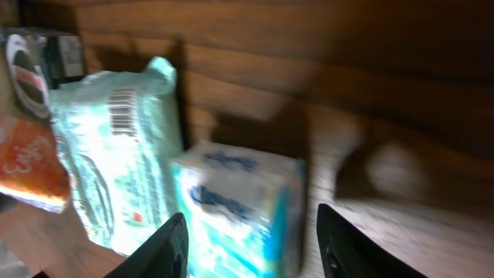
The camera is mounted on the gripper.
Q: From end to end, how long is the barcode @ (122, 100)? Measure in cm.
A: 2.1
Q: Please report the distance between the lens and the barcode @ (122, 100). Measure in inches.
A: 4.5
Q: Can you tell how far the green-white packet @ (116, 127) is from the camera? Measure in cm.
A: 11.6
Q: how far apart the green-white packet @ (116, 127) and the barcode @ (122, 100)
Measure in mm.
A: 13
